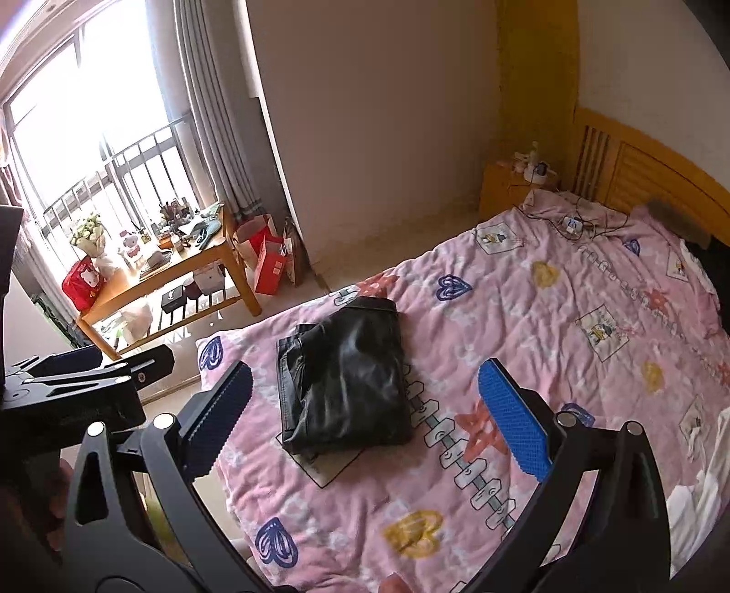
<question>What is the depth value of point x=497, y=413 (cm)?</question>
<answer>10.2 centimetres</answer>
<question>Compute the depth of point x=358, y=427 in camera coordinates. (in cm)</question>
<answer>51.6 centimetres</answer>
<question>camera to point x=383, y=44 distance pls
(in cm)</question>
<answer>102.0 centimetres</answer>
